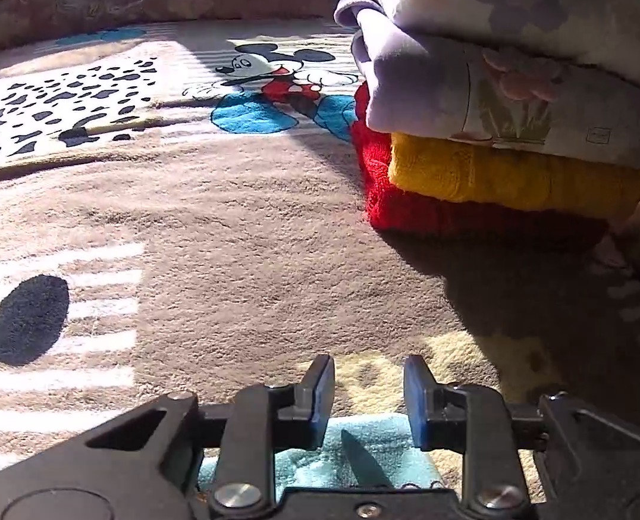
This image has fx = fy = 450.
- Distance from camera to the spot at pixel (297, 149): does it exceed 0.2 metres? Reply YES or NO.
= YES
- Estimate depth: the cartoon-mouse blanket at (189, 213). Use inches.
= 11.5
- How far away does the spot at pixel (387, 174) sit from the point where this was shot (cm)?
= 28.0
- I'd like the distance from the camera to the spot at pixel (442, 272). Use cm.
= 26.9
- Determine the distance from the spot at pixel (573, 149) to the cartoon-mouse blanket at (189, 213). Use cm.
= 24.6
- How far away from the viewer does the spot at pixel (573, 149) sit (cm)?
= 21.8
